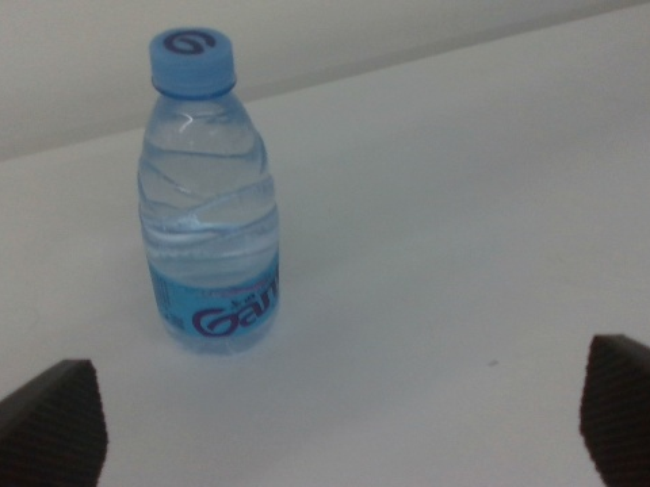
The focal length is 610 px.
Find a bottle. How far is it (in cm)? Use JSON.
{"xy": [206, 184], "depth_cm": 25.6}
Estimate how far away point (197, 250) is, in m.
0.271
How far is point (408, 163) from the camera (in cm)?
49.3
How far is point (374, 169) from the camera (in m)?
0.486
